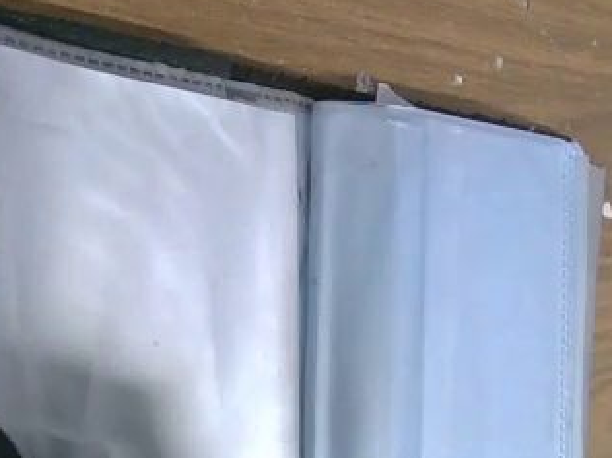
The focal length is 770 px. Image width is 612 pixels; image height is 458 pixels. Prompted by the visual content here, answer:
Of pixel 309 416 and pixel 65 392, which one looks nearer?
pixel 65 392

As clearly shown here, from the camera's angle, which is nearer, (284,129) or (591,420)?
(284,129)

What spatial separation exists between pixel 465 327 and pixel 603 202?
7.9 cm

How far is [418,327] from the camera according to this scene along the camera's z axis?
0.13m

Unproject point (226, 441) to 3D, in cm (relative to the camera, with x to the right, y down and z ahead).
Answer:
(-1.1, 3.0, 10.6)

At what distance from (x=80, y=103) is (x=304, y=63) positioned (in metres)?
0.05

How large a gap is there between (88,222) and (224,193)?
22 mm

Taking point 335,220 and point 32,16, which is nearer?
point 32,16

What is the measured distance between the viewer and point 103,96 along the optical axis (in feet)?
0.30

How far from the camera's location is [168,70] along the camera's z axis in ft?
0.33

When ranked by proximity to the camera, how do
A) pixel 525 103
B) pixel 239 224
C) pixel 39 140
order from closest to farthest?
pixel 39 140 → pixel 239 224 → pixel 525 103

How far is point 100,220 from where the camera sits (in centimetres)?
9.1

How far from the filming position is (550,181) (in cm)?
15.3

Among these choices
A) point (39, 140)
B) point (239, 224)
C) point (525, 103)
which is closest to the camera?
point (39, 140)

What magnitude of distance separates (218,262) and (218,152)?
0.050 ft

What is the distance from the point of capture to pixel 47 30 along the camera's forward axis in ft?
0.29

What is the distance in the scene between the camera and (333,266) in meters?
0.12

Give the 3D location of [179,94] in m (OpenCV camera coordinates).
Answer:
(-0.017, -0.018, 0.100)

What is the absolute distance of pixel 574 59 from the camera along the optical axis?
186 millimetres

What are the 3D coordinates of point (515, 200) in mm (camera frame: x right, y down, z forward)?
(37, -5, 145)

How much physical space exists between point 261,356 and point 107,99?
0.141 feet

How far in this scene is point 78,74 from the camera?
0.09 m
